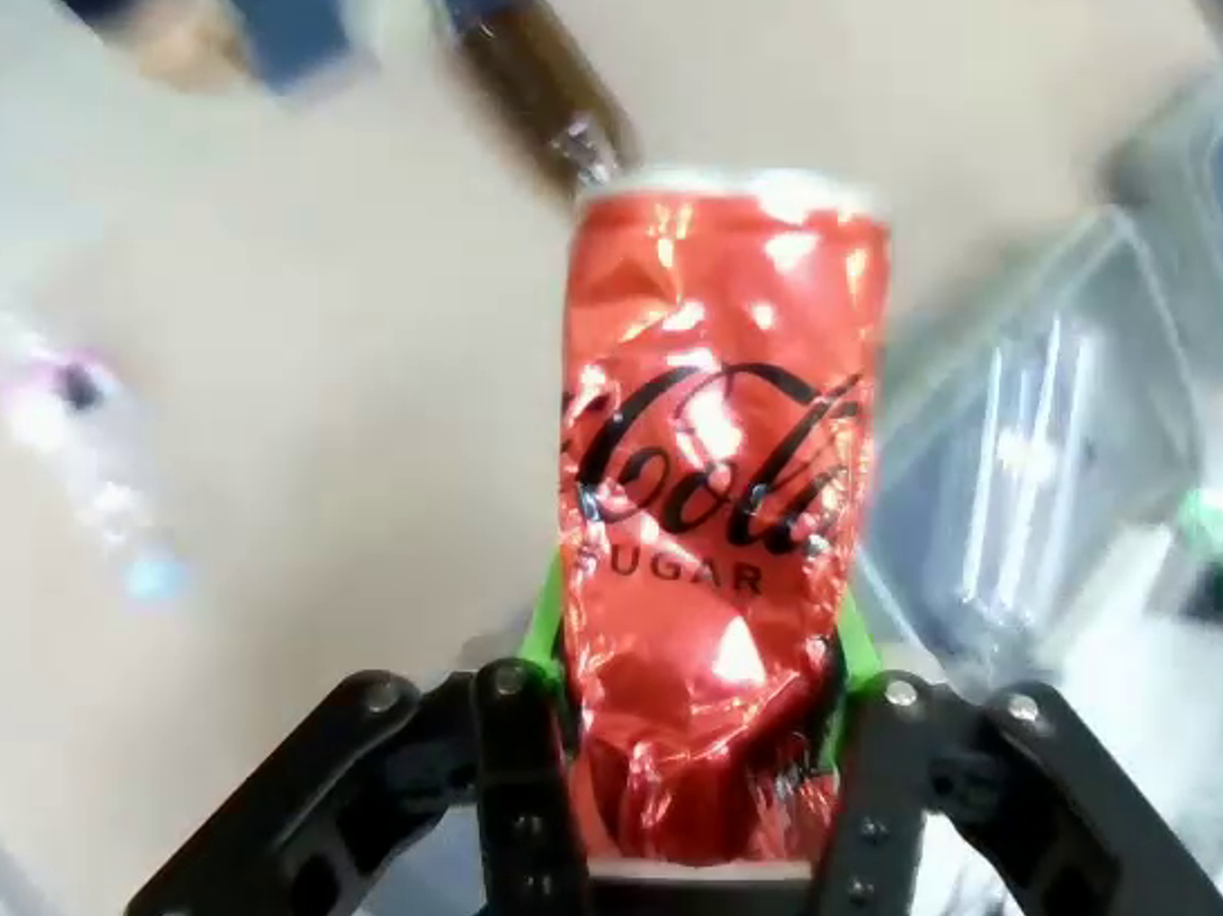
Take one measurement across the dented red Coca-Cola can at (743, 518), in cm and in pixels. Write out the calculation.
Real size ~ 4.4 cm
Opposite edges: (560, 503), (859, 528)
Size in the image = sqrt((859 - 560)**2 + (528 - 503)**2) = 300 px
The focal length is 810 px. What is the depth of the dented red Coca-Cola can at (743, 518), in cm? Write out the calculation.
Distance = focal length * real size / size in the image = 810 * 4.4 / 300 = 11.9 cm
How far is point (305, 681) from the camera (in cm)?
38.2
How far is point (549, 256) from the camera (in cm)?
43.3
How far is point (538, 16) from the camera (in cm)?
39.2
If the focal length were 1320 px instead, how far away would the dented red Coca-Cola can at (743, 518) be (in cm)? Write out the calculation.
Distance = focal length * real size / size in the image = 1320 * 4.4 / 300 = 19.4 cm
